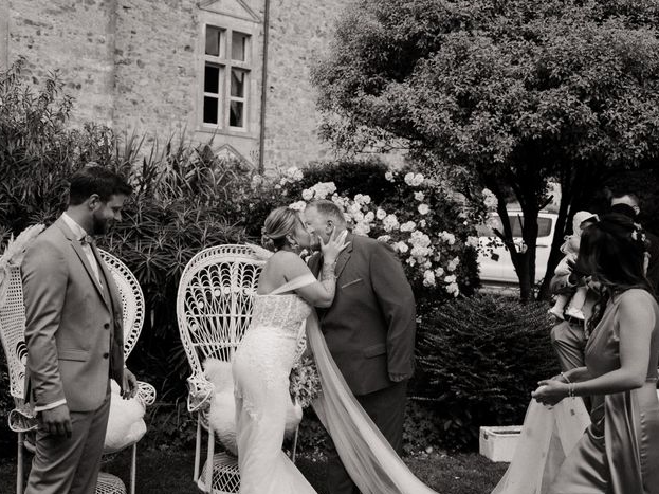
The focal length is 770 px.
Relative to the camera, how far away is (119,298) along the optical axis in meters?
3.64

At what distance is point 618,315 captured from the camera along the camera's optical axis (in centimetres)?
307

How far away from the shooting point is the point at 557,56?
312 inches

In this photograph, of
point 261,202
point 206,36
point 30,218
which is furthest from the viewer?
point 206,36

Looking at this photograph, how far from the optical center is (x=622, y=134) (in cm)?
798

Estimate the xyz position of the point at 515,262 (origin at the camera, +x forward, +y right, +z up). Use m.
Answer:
(9.82, 2.37, -0.20)

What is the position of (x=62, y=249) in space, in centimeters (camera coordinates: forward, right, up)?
(326, -113, -1)

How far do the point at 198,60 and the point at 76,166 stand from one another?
28.6 ft

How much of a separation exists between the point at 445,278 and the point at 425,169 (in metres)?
1.92

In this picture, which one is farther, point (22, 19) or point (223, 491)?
point (22, 19)

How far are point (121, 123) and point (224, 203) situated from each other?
6.64 m

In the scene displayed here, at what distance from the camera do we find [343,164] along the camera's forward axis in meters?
10.2

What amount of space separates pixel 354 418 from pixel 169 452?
87.7 inches

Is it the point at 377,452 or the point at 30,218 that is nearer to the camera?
the point at 377,452

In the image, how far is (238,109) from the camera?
16.5 meters

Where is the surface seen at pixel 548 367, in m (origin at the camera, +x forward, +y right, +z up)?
(6.44, 1.83, -1.01)

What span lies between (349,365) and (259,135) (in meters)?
12.7

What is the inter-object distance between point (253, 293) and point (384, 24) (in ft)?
15.2

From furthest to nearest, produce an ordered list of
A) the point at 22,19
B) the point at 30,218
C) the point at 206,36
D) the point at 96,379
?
the point at 206,36 > the point at 22,19 > the point at 30,218 > the point at 96,379

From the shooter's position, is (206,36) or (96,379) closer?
(96,379)

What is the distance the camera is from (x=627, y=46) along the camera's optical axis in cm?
785

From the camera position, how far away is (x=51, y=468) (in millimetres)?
3229

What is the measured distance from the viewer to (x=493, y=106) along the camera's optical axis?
8.03 meters
